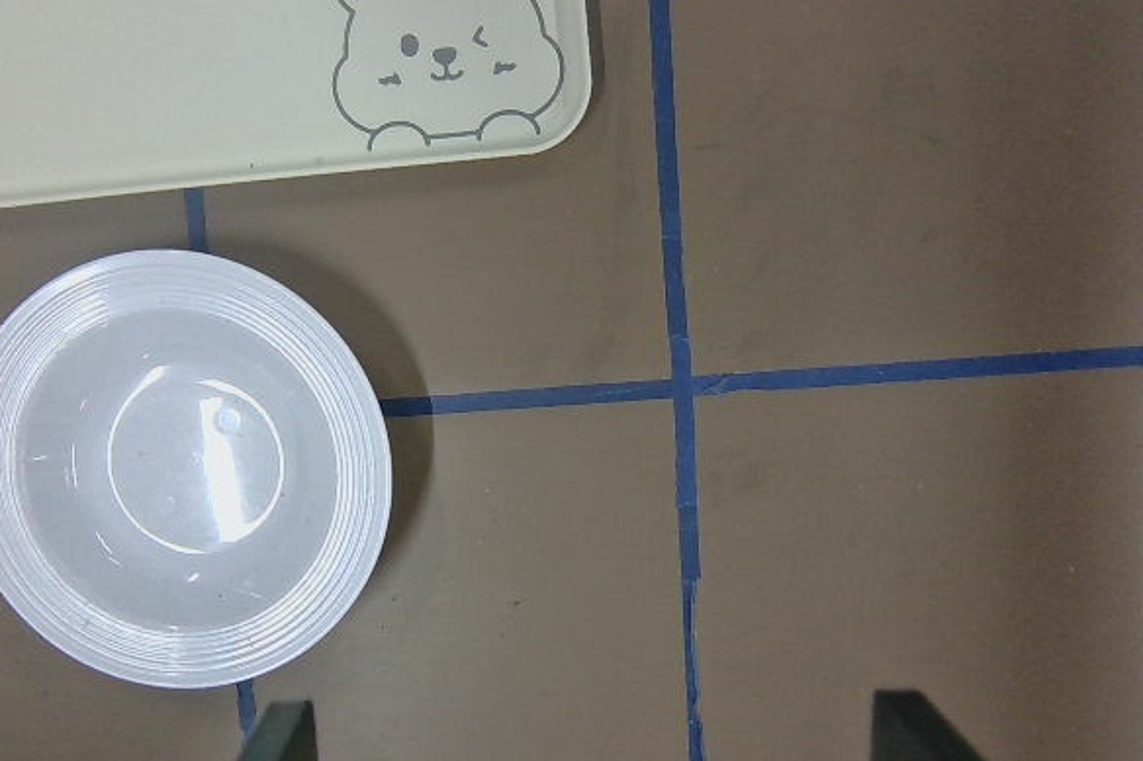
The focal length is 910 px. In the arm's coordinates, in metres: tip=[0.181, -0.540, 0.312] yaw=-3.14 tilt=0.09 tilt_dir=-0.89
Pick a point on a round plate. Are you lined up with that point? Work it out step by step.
Round plate: at (175, 454)
Spot straight below the gripper: (579, 470)
Gap right in the picture ≈ -0.213 m
Gap up in the picture ≈ 0.011 m
Picture right, in the arm's axes = (cos(yaw), sin(yaw)) = (cos(-3.14), sin(-3.14)) = (-1.000, -0.002)
Picture up, in the arm's axes = (-sin(yaw), cos(yaw)) = (0.002, -1.000)
Move = gap right × picture right + gap up × picture up = -0.213 × (-1.000, -0.002) + 0.011 × (0.002, -1.000) = (0.213, -0.011) m
Goal = tip + move = (0.181, -0.540) + (0.213, -0.011) = (0.394, -0.551) m
Distance to move = √(0.213² + (-0.011)²) = 0.213 m
Lined up (within 0.02 m)? 0.213 ≥ 0.02, so no
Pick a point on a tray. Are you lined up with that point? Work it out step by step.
Tray: at (79, 55)
Spot straight below the gripper: (579, 470)
Gap right in the picture ≈ -0.250 m
Gap up in the picture ≈ 0.217 m
Picture right, in the arm's axes = (cos(yaw), sin(yaw)) = (cos(-3.14), sin(-3.14)) = (-1.000, -0.002)
Picture up, in the arm's axes = (-sin(yaw), cos(yaw)) = (0.002, -1.000)
Move = gap right × picture right + gap up × picture up = -0.250 × (-1.000, -0.002) + 0.217 × (0.002, -1.000) = (0.250, -0.216) m
Goal = tip + move = (0.181, -0.540) + (0.250, -0.216) = (0.431, -0.756) m
Distance to move = √(0.250² + (-0.216)²) = 0.330 m
Lined up (within 0.02 m)? 0.330 ≥ 0.02, so no
